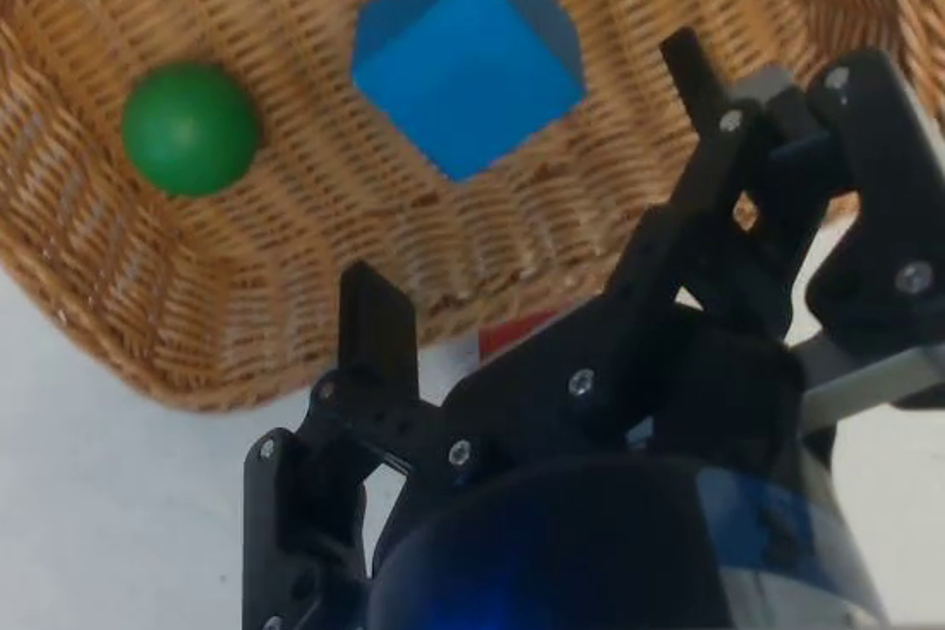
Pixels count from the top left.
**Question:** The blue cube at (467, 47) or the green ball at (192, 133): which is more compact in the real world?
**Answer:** The green ball

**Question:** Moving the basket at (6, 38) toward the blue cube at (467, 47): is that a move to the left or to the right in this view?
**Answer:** Right

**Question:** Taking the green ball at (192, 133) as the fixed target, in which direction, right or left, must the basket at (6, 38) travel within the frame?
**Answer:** Right

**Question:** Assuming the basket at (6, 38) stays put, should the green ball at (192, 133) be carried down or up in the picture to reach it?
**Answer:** Up

